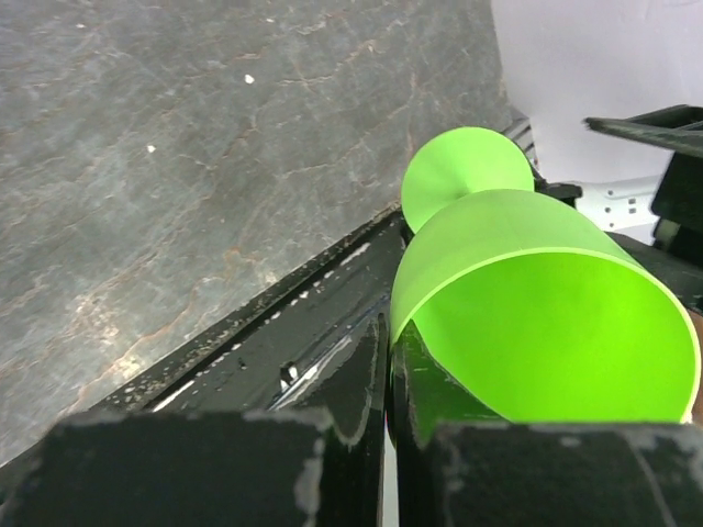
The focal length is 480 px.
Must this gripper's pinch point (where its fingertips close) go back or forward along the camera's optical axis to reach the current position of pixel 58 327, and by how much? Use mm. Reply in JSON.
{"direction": "forward", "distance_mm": 129}

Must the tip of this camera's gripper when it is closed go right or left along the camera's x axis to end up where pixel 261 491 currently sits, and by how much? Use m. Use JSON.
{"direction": "left", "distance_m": 0.018}

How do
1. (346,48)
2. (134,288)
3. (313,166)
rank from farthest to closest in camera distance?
1. (346,48)
2. (313,166)
3. (134,288)

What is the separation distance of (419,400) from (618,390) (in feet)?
0.29

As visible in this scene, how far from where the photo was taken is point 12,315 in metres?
0.26

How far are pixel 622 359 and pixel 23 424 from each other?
0.955ft

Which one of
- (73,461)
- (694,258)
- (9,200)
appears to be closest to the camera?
(73,461)

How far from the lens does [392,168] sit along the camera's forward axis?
0.50 meters

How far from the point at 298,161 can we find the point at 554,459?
38.9cm

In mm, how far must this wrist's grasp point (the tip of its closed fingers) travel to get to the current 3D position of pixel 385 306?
338

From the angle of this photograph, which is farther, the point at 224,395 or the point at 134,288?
the point at 224,395

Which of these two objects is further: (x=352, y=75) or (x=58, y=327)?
(x=352, y=75)

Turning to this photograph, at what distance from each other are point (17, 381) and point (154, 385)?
0.07m

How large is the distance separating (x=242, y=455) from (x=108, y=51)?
1.068ft

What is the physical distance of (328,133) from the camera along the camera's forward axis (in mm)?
429

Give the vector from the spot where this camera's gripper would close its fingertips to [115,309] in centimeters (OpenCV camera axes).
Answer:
(-15.3, 0.9, 15.1)

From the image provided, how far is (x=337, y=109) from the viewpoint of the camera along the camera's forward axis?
1.431 feet

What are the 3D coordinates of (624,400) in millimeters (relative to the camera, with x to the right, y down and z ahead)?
(81, 41, 134)

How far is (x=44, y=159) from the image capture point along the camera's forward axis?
10.71 inches

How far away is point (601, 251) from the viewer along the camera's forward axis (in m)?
0.10

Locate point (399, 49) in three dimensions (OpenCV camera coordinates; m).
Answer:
(0.052, -0.227, 0.502)

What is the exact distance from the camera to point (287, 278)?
0.40 meters

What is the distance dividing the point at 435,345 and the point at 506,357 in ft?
0.09

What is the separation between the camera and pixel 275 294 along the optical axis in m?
0.39

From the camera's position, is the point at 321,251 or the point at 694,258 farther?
the point at 321,251

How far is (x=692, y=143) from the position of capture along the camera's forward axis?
191 mm

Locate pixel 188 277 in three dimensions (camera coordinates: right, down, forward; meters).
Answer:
(-0.109, 0.009, 0.333)
